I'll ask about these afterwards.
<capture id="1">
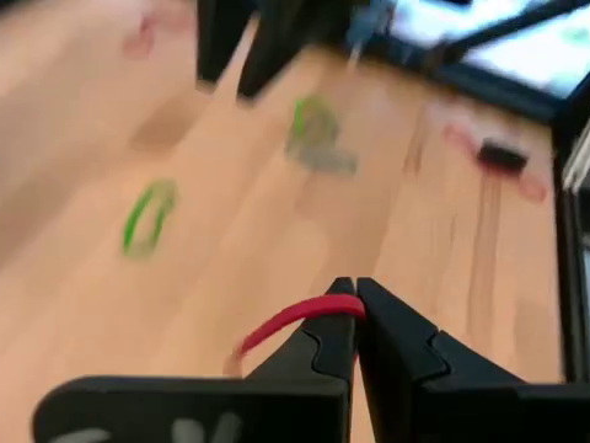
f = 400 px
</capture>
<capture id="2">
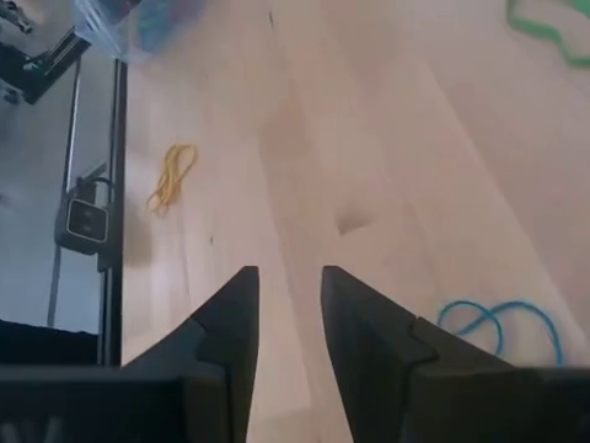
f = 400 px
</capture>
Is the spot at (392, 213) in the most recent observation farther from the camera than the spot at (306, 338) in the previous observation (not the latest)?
Yep

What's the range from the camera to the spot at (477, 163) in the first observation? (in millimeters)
490

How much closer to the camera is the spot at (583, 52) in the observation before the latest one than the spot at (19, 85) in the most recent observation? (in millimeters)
134

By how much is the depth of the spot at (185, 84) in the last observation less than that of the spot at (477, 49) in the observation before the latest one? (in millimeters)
70

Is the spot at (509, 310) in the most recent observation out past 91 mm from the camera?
Yep

